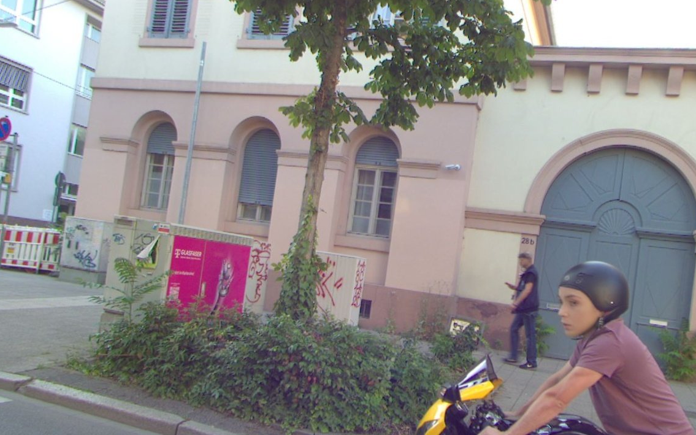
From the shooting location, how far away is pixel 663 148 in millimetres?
10373

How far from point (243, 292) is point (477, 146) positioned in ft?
18.5

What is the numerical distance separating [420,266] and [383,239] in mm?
1171

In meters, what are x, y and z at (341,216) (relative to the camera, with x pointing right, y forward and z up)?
(-0.11, 12.45, 0.02)

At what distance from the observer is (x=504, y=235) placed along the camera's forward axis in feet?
37.0

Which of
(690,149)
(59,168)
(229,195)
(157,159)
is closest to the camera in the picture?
(690,149)

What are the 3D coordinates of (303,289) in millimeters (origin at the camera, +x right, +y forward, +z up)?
(-438, 6129, -699)

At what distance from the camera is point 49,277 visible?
1492cm

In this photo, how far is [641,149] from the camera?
10653mm

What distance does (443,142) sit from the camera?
1150cm

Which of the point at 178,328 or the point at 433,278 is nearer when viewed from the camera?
the point at 178,328

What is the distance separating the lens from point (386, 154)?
490 inches

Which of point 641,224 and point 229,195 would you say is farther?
point 229,195

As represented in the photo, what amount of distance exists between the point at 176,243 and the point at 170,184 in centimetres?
802

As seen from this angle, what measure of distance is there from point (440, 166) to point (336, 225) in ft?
8.08

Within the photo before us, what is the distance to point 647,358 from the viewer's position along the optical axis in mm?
2441

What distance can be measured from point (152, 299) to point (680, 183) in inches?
351

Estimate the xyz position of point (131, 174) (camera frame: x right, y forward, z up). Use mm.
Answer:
(-4978, 14600, 927)

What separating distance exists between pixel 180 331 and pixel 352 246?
6.64 metres

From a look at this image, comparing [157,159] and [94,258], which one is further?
[157,159]

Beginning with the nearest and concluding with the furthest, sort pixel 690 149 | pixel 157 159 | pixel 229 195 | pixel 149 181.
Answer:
pixel 690 149 → pixel 229 195 → pixel 149 181 → pixel 157 159

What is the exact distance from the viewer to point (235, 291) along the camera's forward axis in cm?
826

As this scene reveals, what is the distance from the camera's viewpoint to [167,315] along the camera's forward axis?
620 centimetres
